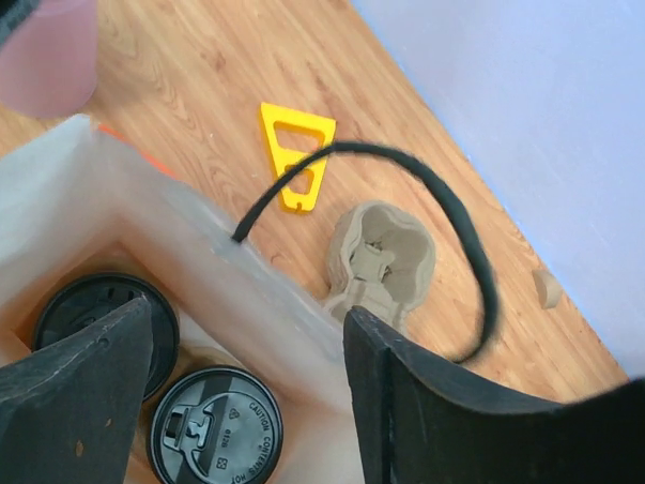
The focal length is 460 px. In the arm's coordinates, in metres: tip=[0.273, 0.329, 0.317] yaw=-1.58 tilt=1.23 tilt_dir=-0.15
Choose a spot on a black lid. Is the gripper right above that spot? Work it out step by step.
Black lid: pixel (214, 449)
Where the gripper would land: (165, 360)
Offset right in the image ≈ 0.033 m
Offset up in the image ≈ -0.054 m
Image right, in the arm's axes = (cos(yaw), sin(yaw)) = (cos(-1.58), sin(-1.58)) = (-0.009, -1.000)
Image up, in the arm's axes = (-sin(yaw), cos(yaw)) = (1.000, -0.009)
Move = offset right · image right + offset up · image up = 0.033 · (-0.009, -1.000) + (-0.054) · (1.000, -0.009) = (-0.054, -0.033) m
Goal = tip + move = (0.273, 0.329) + (-0.054, -0.033) = (0.219, 0.296) m
Length of the move = √((-0.054)² + (-0.033)²) = 0.063 m
Lined up (within 0.02 m)? 0.063 ≥ 0.02, so no
